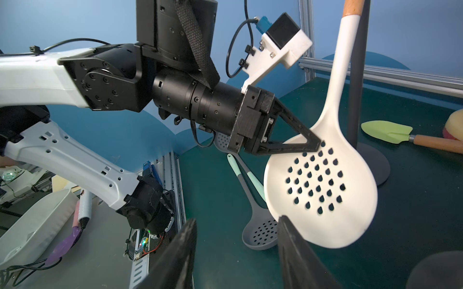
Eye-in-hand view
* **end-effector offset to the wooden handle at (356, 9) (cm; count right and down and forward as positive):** 12.2, -12.2, 14.3
